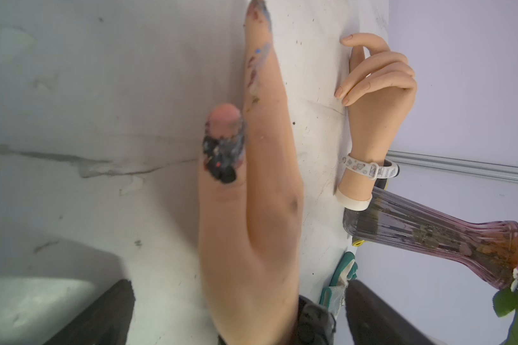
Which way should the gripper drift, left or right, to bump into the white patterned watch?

right

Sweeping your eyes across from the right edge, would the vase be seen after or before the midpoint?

before

